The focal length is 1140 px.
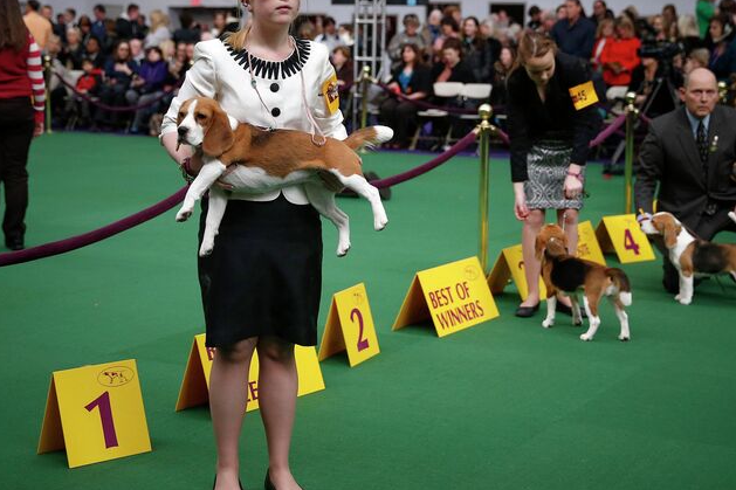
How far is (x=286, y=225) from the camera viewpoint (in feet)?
11.1

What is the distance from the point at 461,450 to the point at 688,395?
125cm

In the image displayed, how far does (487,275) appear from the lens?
7010mm

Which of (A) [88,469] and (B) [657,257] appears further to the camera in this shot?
(B) [657,257]

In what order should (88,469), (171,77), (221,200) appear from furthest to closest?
(171,77), (88,469), (221,200)

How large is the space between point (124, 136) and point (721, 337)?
12.2 metres

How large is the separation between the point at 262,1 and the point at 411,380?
222 cm

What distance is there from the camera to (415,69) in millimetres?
15082

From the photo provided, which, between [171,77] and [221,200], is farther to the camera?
[171,77]

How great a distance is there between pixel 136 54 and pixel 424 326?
1299 cm

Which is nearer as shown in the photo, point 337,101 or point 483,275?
point 337,101

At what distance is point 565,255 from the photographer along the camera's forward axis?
19.1 feet

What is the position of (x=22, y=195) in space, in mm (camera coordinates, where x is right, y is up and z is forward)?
(-2361, 336, 7833)

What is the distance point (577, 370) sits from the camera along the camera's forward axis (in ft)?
17.1

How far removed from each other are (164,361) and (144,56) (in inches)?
521

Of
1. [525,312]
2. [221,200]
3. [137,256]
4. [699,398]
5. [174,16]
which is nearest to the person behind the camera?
[221,200]

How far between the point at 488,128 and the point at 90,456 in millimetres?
3807

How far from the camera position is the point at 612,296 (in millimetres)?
5716

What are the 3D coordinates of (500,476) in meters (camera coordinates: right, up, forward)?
(0.45, -0.78, 3.87)

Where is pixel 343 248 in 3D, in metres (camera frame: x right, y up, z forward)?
(-0.08, -0.01, 3.51)

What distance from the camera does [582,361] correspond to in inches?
211

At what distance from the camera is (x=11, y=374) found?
16.3 feet

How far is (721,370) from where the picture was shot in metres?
5.24
